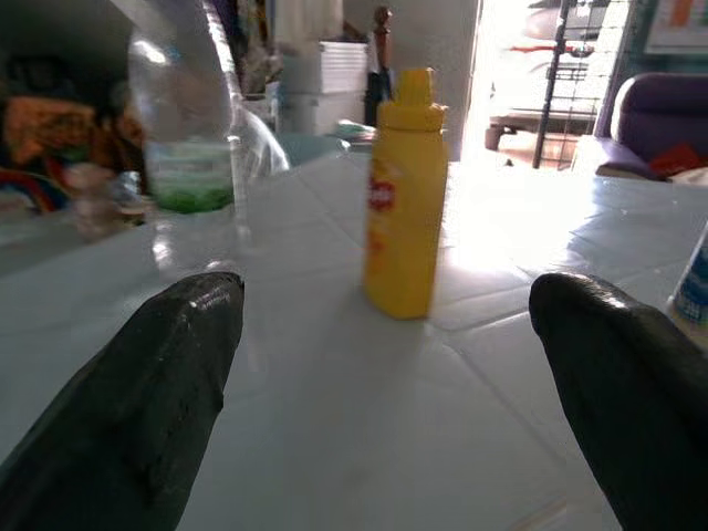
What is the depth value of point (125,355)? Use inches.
about 2.5 inches
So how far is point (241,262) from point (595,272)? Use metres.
about 0.285 metres
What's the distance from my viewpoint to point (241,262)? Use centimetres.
about 36.1 centimetres
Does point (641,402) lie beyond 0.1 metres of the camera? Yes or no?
no
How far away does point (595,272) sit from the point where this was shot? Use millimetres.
about 361 millimetres
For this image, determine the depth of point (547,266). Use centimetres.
about 37.1 centimetres
